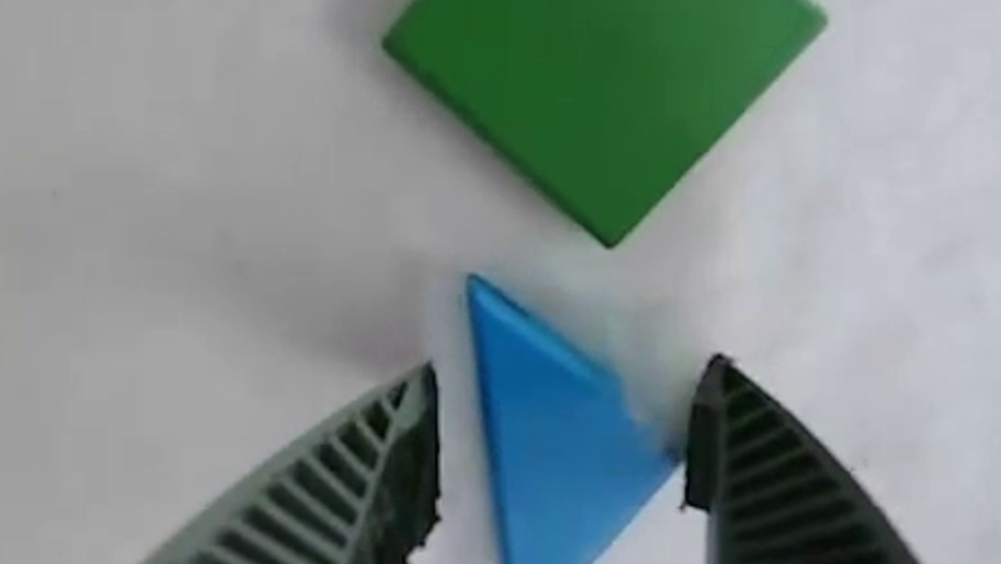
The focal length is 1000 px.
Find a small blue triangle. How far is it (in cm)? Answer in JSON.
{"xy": [573, 465], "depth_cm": 12.6}
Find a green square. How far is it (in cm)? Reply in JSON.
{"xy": [602, 29], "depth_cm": 10.7}
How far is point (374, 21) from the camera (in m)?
0.11
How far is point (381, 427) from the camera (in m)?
0.11
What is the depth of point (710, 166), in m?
0.12
